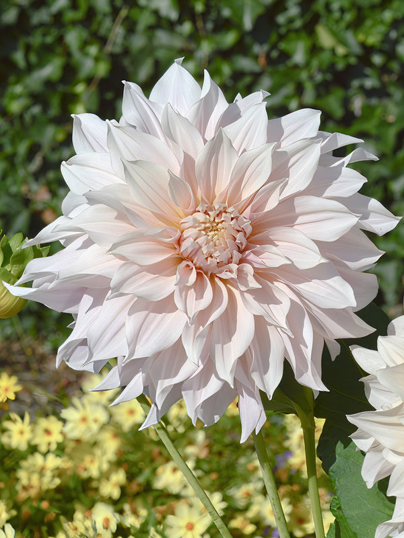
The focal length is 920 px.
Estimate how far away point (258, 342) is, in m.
0.52
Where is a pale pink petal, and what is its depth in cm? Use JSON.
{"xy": [215, 166], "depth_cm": 52.1}
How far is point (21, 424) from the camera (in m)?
0.87
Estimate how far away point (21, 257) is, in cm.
54.5
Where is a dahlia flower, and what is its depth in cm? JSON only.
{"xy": [207, 249], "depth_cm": 52.8}
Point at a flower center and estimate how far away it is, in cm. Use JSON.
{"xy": [213, 237], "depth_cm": 53.4}
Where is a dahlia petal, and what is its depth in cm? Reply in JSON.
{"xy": [231, 335], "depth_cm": 51.4}
